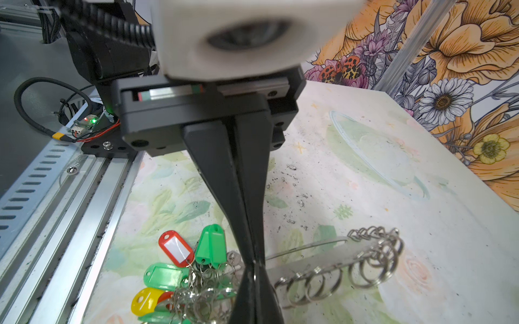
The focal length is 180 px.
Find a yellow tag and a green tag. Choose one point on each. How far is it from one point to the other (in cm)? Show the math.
Yellow tag: pixel (145, 299), depth ≈ 16.7 cm
Green tag: pixel (165, 276), depth ≈ 18.0 cm
Difference in the image plane ≈ 1.8 cm
Depth difference = 18.0 − 16.7 = 1.3 cm
Distance = √(difference in the image plane² + depth difference²) = √(1.8² + 1.3²) = 2.2 cm
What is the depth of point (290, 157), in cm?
34.6
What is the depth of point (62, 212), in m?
0.21
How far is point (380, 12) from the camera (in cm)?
53.5
